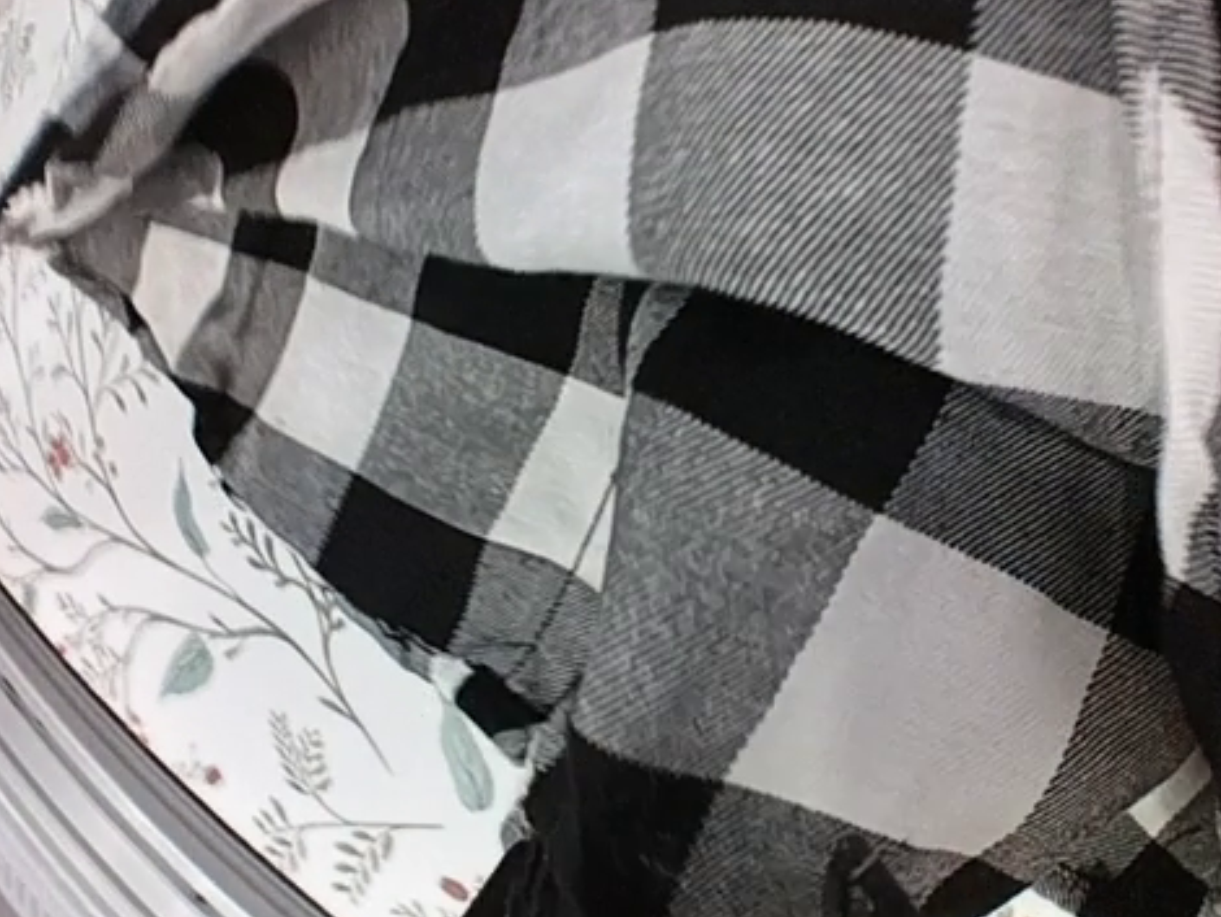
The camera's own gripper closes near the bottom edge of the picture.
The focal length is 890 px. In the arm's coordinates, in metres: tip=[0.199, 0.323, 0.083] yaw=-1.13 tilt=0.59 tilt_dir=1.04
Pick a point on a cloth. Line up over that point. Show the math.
Cloth: at (840, 541)
Spot straight below the gripper: (822, 703)
Gap right in the image ≈ 0.014 m
Gap up in the image ≈ 0.037 m
Image right, in the arm's axes = (cos(yaw), sin(yaw)) = (cos(-1.13), sin(-1.13)) = (0.427, -0.904)
Image up, in the arm's axes = (-sin(yaw), cos(yaw)) = (0.904, 0.427)
Move = gap right * image right + gap up * image up = 0.014 * (0.427, -0.904) + 0.037 * (0.904, 0.427) = (0.039, 0.003) m
New position = tip + move = (0.199, 0.323) + (0.039, 0.003) = (0.238, 0.326) m
Length of the move = sqrt(0.039^2 + 0.003^2) = 0.039 m
Already lined up (within 0.02 m)? 0.039 >= 0.02, so no
